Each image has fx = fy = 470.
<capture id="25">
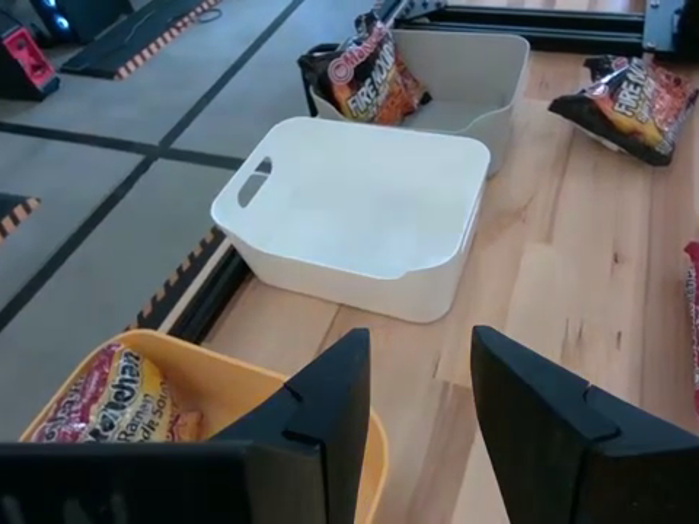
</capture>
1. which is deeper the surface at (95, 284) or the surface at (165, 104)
The surface at (165, 104).
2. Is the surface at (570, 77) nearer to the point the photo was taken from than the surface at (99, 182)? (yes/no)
Yes.
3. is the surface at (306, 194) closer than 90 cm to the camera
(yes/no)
Yes.
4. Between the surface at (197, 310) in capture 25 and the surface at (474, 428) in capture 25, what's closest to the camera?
The surface at (474, 428) in capture 25.
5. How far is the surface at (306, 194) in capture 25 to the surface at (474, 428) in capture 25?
27.8 cm.
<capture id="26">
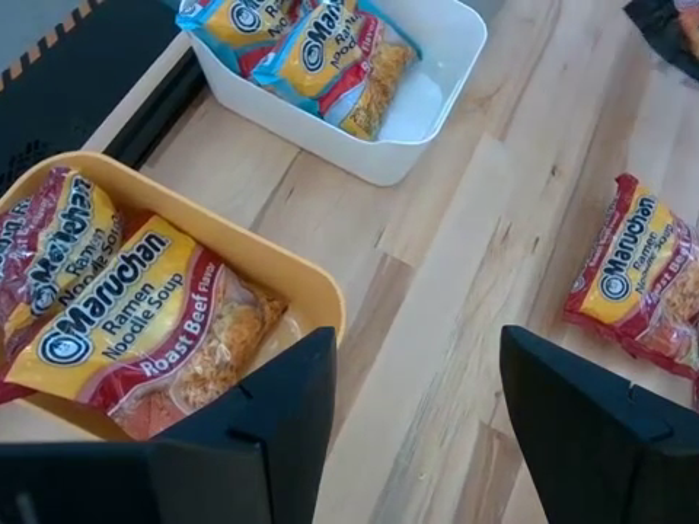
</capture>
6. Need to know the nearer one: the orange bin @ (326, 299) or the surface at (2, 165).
The orange bin @ (326, 299).
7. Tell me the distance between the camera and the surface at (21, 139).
36.4 cm.
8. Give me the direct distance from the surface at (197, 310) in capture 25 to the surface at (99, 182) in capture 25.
187.4 cm.
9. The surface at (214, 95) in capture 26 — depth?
39.8 cm.
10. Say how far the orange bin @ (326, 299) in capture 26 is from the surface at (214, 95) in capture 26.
21.5 cm.
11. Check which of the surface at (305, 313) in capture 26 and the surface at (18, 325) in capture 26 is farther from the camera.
The surface at (305, 313) in capture 26.
